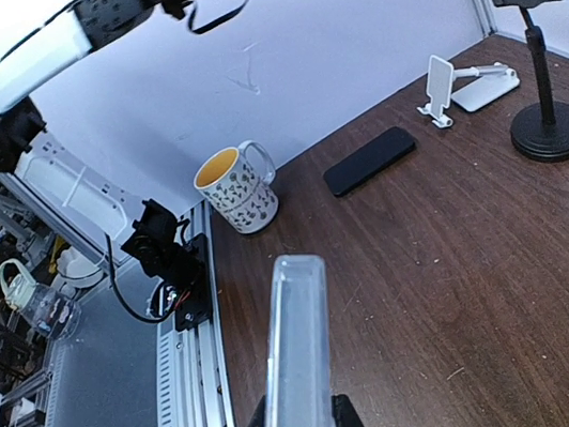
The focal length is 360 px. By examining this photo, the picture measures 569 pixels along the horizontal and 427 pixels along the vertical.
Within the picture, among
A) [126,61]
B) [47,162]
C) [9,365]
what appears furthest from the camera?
[9,365]

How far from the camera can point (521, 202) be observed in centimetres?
35.1

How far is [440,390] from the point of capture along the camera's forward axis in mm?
280

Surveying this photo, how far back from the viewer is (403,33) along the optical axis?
2.080ft

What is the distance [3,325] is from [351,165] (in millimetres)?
3691

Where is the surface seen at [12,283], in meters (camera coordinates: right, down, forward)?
(-0.633, 0.159, 0.670)

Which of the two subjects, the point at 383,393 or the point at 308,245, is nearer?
the point at 383,393

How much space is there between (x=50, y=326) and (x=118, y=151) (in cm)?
43.1

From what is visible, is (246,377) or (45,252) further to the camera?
(45,252)

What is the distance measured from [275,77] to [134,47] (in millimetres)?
267

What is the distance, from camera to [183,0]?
29.8cm

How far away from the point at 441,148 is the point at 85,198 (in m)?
0.503

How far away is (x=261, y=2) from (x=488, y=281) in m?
0.557

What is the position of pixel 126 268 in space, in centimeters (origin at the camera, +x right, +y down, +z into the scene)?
(-35.6, 12.2, 76.3)

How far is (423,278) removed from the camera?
0.367 metres

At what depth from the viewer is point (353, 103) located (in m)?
0.698

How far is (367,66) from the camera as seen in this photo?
66.1 cm

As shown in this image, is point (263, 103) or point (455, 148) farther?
point (263, 103)

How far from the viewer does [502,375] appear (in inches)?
10.03

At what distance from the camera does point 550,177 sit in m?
0.345

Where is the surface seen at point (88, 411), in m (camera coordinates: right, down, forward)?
(-0.351, 0.347, 0.514)

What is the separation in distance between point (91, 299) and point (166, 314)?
34.4cm

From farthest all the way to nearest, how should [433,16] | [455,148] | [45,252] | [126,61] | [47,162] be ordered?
[45,252] > [433,16] > [126,61] > [455,148] > [47,162]
